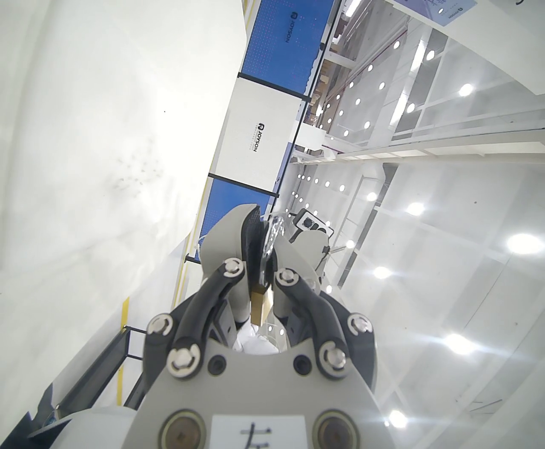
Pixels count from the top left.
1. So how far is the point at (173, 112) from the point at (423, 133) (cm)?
Roughly 528.0 centimetres in a straight line.
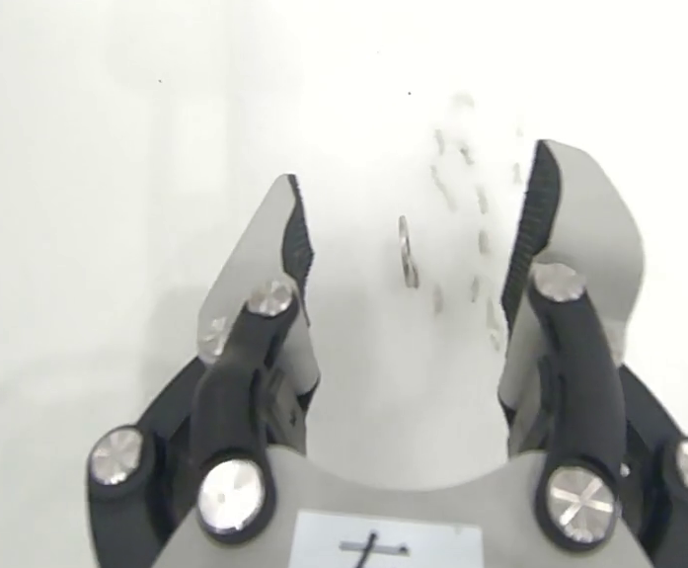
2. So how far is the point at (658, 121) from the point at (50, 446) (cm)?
Roughly 21.8 centimetres in a straight line.
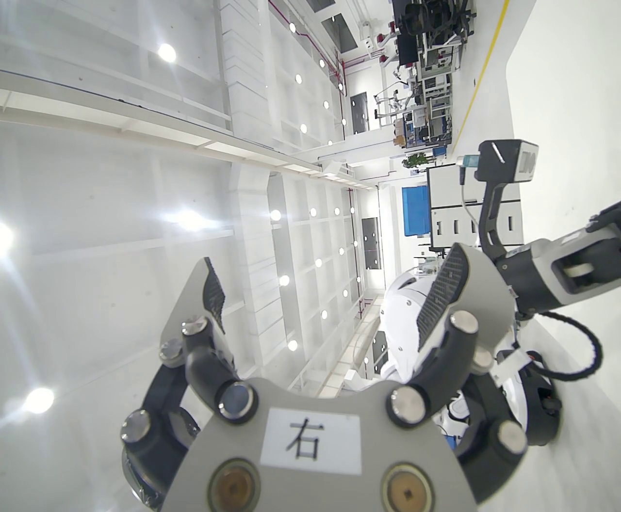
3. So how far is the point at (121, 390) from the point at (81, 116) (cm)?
Roughly 304.4 centimetres in a straight line.
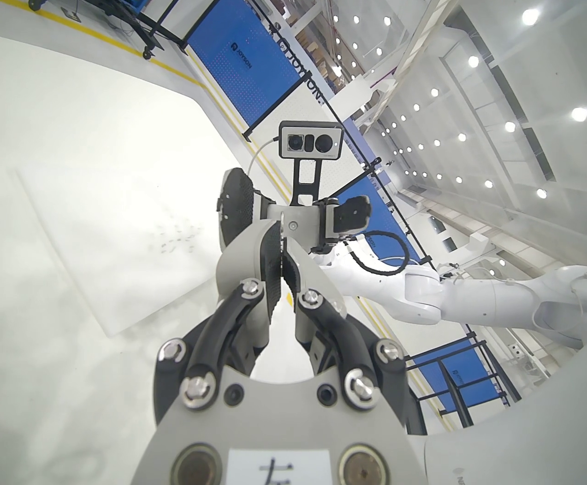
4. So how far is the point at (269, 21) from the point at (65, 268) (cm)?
Roughly 357.1 centimetres in a straight line.
